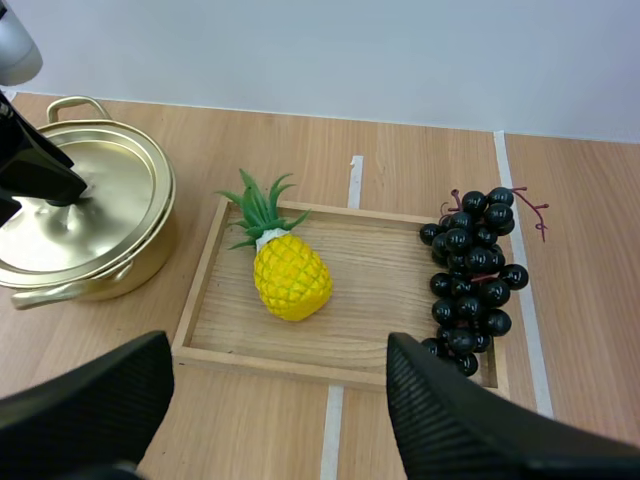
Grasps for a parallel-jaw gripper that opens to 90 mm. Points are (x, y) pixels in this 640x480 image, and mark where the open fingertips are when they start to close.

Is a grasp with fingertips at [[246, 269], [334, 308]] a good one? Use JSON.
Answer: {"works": true}

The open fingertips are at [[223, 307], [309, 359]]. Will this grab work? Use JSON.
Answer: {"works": false, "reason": "misses"}

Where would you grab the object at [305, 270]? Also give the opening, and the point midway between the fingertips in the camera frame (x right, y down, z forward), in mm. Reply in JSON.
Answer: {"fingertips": [[233, 270], [318, 231]], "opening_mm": 81, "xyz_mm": [-39, 7, 336]}

